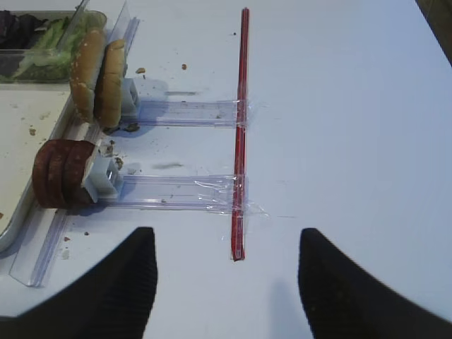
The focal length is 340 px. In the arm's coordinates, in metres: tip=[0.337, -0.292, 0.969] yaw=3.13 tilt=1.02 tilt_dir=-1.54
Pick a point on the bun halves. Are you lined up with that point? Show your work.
Bun halves: pixel (110, 85)
Spot straight below the gripper: below the picture
Error right in the picture ~ -0.116 m
Error up in the picture ~ 0.205 m
Picture right, in the arm's axes = (cos(yaw), sin(yaw)) = (cos(3.13), sin(3.13)) = (-1.000, 0.012)
Picture up, in the arm's axes = (-sin(yaw), cos(yaw)) = (-0.012, -1.000)
Move = error right * picture right + error up * picture up = -0.116 * (-1.000, 0.012) + 0.205 * (-0.012, -1.000) = (0.114, -0.206) m
Target = tip + move = (0.337, -0.292) + (0.114, -0.206) = (0.451, -0.498) m
Distance to move = sqrt(0.114**2 + (-0.206)**2) = 0.235 m
Lined up (within 0.02 m)? 0.235 >= 0.02, so no
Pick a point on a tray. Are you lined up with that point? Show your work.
Tray: pixel (15, 152)
Spot straight below the gripper: below the picture
Error right in the picture ~ -0.238 m
Error up in the picture ~ 0.182 m
Picture right, in the arm's axes = (cos(yaw), sin(yaw)) = (cos(3.13), sin(3.13)) = (-1.000, 0.012)
Picture up, in the arm's axes = (-sin(yaw), cos(yaw)) = (-0.012, -1.000)
Move = error right * picture right + error up * picture up = -0.238 * (-1.000, 0.012) + 0.182 * (-0.012, -1.000) = (0.236, -0.185) m
Target = tip + move = (0.337, -0.292) + (0.236, -0.185) = (0.573, -0.477) m
Distance to move = sqrt(0.236**2 + (-0.185)**2) = 0.300 m
Lined up (within 0.02 m)? 0.300 >= 0.02, so no
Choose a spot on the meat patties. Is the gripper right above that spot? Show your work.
Meat patties: pixel (62, 174)
Spot straight below the gripper: below the picture
Error right in the picture ~ -0.144 m
Error up in the picture ~ 0.116 m
Picture right, in the arm's axes = (cos(yaw), sin(yaw)) = (cos(3.13), sin(3.13)) = (-1.000, 0.012)
Picture up, in the arm's axes = (-sin(yaw), cos(yaw)) = (-0.012, -1.000)
Move = error right * picture right + error up * picture up = -0.144 * (-1.000, 0.012) + 0.116 * (-0.012, -1.000) = (0.143, -0.118) m
Target = tip + move = (0.337, -0.292) + (0.143, -0.118) = (0.480, -0.410) m
Distance to move = sqrt(0.143**2 + (-0.118)**2) = 0.185 m
Lined up (within 0.02 m)? 0.185 >= 0.02, so no
